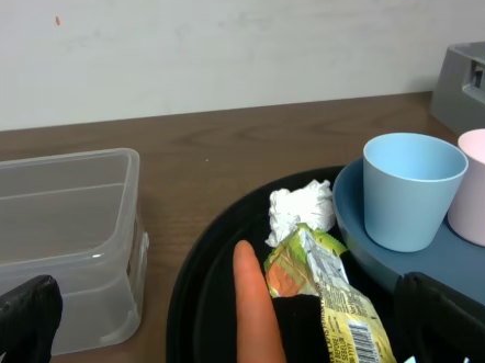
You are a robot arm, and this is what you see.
[request] The small light blue bowl near <416, 166>: which way does the orange carrot have to move to get there, right or left?
(A) right
(B) left
[reply] (A)
[request] With the small light blue bowl near <416, 166> as the fixed target, is the orange carrot moved down or up in the image?
(A) up
(B) down
[reply] (A)
